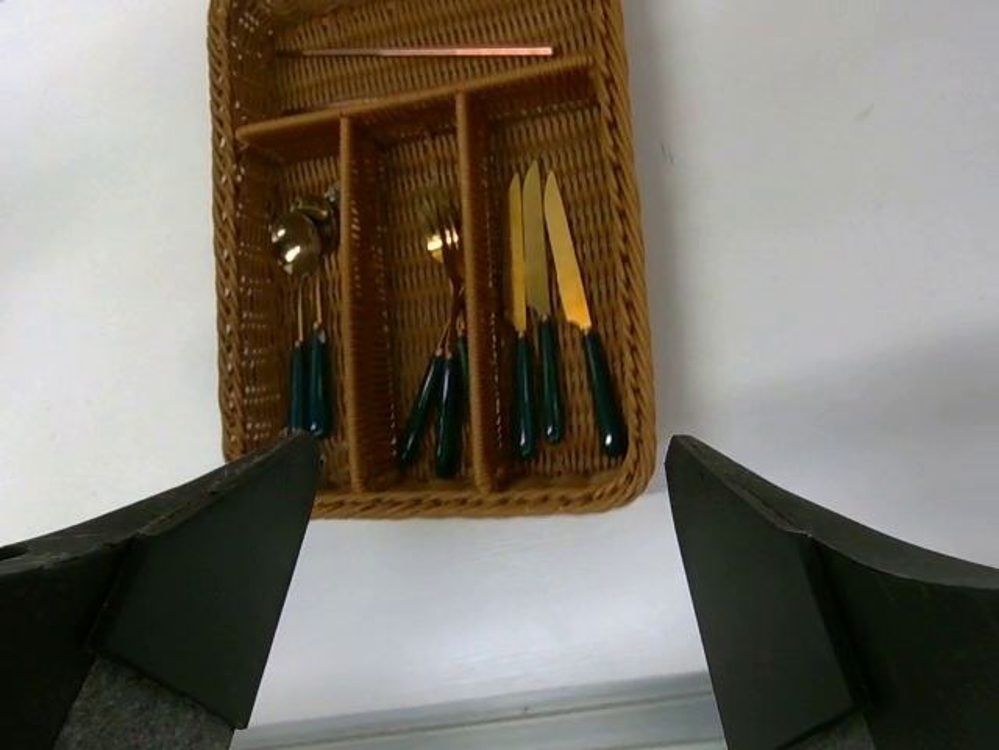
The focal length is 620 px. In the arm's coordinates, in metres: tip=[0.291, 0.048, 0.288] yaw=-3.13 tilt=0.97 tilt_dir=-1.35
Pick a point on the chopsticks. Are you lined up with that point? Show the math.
Chopsticks: at (414, 50)
Spot straight below the gripper: (619, 427)
Gap right in the picture ≈ -0.149 m
Gap up in the picture ≈ 0.276 m
Picture right, in the arm's axes = (cos(yaw), sin(yaw)) = (cos(-3.13), sin(-3.13)) = (-1.000, -0.012)
Picture up, in the arm's axes = (-sin(yaw), cos(yaw)) = (0.012, -1.000)
Move = gap right * picture right + gap up * picture up = -0.149 * (-1.000, -0.012) + 0.276 * (0.012, -1.000) = (0.152, -0.274) m
Target = tip + move = (0.291, 0.048) + (0.152, -0.274) = (0.443, -0.226) m
Distance to move = sqrt(0.152^2 + (-0.274)^2) = 0.313 m
Lined up (within 0.02 m)? 0.313 >= 0.02, so no
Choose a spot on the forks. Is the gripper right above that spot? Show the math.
Forks: at (450, 414)
Spot straight below the gripper: (619, 427)
Gap right in the picture ≈ -0.116 m
Gap up in the picture ≈ 0.007 m
Picture right, in the arm's axes = (cos(yaw), sin(yaw)) = (cos(-3.13), sin(-3.13)) = (-1.000, -0.012)
Picture up, in the arm's axes = (-sin(yaw), cos(yaw)) = (0.012, -1.000)
Move = gap right * picture right + gap up * picture up = -0.116 * (-1.000, -0.012) + 0.007 * (0.012, -1.000) = (0.116, -0.006) m
Target = tip + move = (0.291, 0.048) + (0.116, -0.006) = (0.407, 0.042) m
Distance to move = sqrt(0.116^2 + (-0.006)^2) = 0.116 m
Lined up (within 0.02 m)? 0.116 >= 0.02, so no
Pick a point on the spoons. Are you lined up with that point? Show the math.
Spoons: at (300, 250)
Spot straight below the gripper: (619, 427)
Gap right in the picture ≈ -0.233 m
Gap up in the picture ≈ 0.128 m
Picture right, in the arm's axes = (cos(yaw), sin(yaw)) = (cos(-3.13), sin(-3.13)) = (-1.000, -0.012)
Picture up, in the arm's axes = (-sin(yaw), cos(yaw)) = (0.012, -1.000)
Move = gap right * picture right + gap up * picture up = -0.233 * (-1.000, -0.012) + 0.128 * (0.012, -1.000) = (0.235, -0.125) m
Target = tip + move = (0.291, 0.048) + (0.235, -0.125) = (0.526, -0.077) m
Distance to move = sqrt(0.235^2 + (-0.125)^2) = 0.266 m
Lined up (within 0.02 m)? 0.266 >= 0.02, so no
